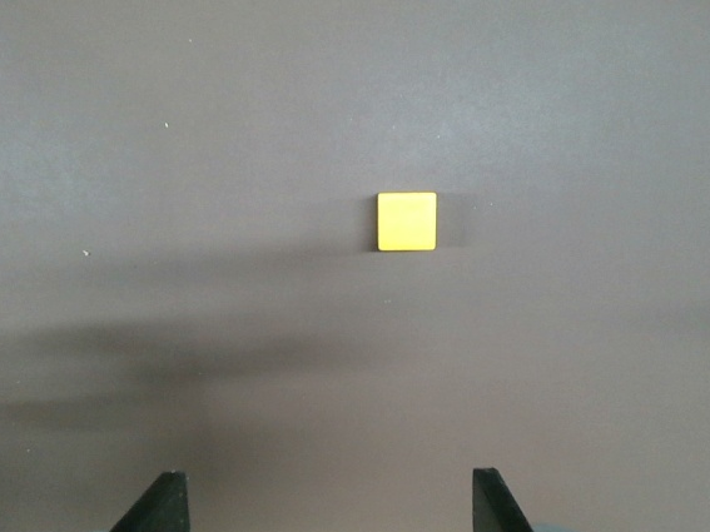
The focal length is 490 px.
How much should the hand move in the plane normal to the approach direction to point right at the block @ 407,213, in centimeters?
right: 5.4 centimeters, up: 10.7 centimeters

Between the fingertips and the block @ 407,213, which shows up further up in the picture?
the block @ 407,213

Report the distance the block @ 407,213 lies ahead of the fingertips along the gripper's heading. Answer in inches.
11.3 inches

